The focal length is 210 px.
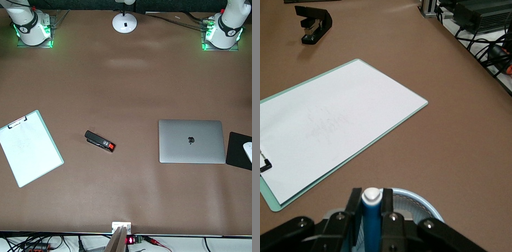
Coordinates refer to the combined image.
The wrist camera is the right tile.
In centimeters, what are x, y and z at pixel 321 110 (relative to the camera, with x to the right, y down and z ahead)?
(-11.8, -2.9, 38.7)

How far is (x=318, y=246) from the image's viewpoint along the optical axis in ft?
0.293

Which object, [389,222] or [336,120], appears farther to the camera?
[336,120]

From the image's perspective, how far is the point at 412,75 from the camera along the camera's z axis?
475 mm

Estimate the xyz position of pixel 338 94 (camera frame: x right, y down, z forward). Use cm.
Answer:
(-9.4, -6.2, 42.0)

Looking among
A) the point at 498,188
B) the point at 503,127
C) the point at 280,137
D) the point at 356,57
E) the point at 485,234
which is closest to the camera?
the point at 485,234

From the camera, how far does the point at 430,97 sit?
42.4cm

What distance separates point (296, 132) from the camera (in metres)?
0.349

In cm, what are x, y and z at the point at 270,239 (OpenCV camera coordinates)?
(-5.4, 5.3, 9.9)

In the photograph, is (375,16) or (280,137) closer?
(280,137)

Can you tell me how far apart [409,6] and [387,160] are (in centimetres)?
68.7

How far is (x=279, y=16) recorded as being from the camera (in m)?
0.691

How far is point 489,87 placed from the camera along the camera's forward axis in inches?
17.69

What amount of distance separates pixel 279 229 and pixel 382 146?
23.6 centimetres

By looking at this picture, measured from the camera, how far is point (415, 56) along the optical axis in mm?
532

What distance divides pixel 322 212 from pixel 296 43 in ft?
1.571

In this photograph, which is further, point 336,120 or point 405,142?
point 336,120

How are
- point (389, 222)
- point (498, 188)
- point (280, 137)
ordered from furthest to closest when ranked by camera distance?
point (280, 137) > point (498, 188) > point (389, 222)

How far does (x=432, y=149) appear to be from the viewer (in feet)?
1.099

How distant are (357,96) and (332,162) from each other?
0.508 ft

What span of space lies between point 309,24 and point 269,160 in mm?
387

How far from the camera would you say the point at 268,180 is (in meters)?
0.287

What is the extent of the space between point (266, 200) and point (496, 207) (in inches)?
11.75
